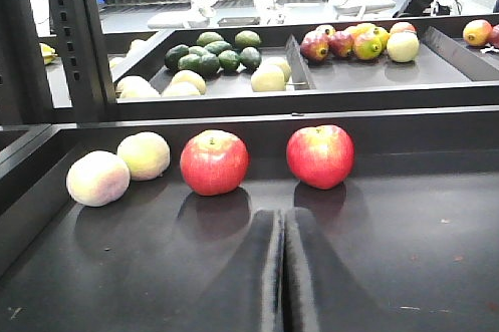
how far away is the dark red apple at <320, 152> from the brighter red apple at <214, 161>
0.148 m.

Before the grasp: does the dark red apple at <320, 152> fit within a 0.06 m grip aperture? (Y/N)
N.

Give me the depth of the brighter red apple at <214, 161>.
0.688 m.

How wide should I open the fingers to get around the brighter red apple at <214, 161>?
0.097 m.

